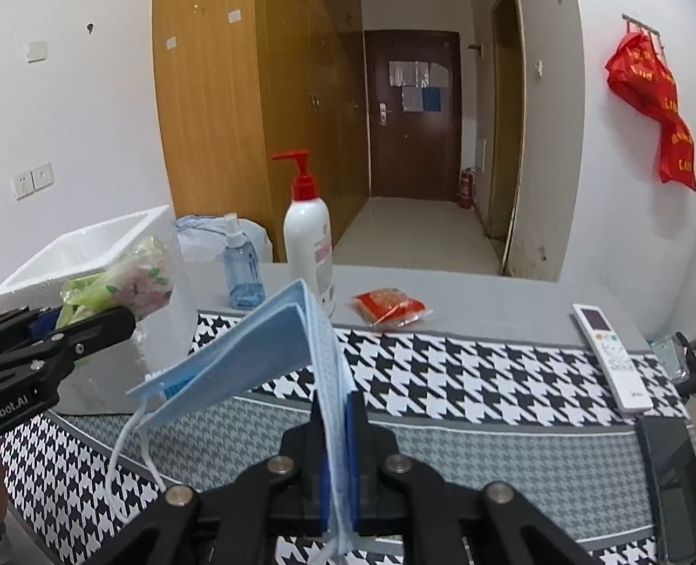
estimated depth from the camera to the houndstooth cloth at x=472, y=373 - 31 centimetres
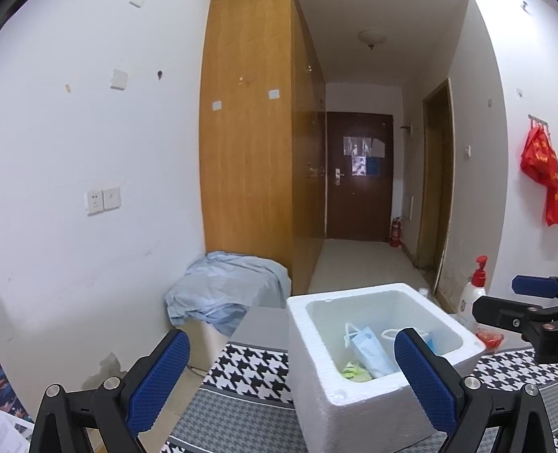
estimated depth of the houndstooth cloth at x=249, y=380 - 35 centimetres
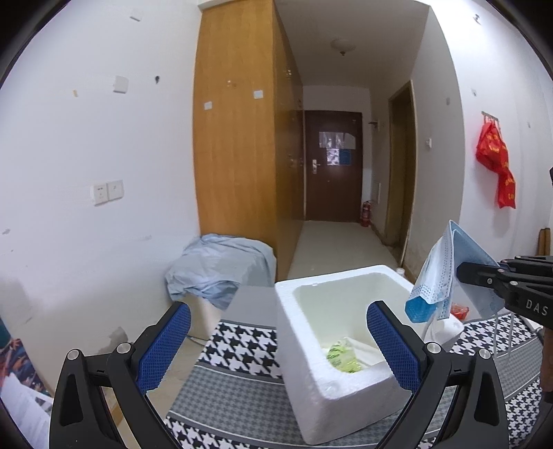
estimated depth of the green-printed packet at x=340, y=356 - 24 centimetres
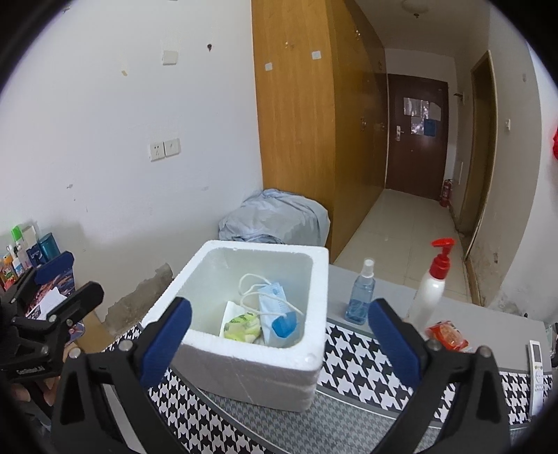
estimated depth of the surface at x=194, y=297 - 25 centimetres
